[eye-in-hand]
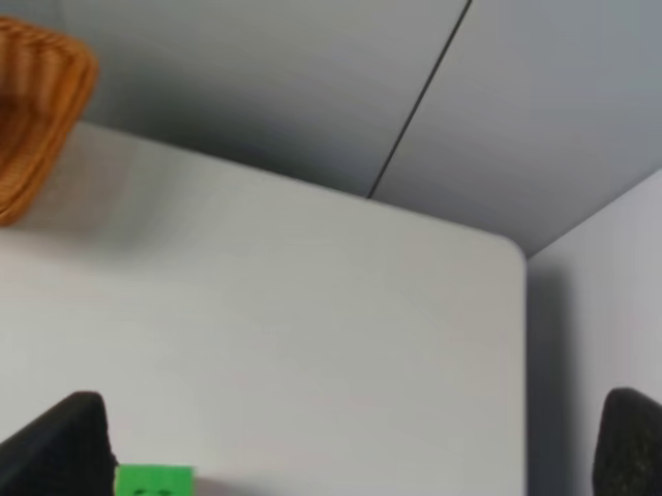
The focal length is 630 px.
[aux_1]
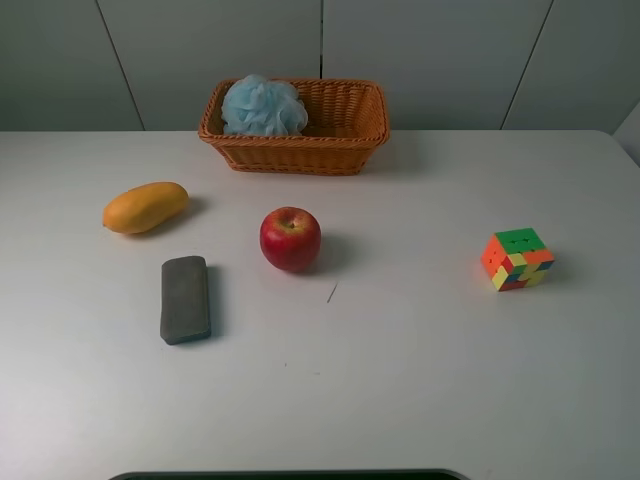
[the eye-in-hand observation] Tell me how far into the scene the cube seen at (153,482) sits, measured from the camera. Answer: 451 mm.
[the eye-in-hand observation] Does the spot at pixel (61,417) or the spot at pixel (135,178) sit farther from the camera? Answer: The spot at pixel (135,178).
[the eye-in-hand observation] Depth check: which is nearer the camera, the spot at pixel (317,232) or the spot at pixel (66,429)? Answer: The spot at pixel (66,429).
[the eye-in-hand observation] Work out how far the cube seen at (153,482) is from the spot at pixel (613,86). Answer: 504 mm.
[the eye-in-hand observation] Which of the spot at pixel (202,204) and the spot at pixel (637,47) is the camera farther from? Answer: The spot at pixel (202,204).
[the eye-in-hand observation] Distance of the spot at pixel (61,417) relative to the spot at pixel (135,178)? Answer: 546 mm.
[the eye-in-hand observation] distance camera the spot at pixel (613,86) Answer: 569 mm.
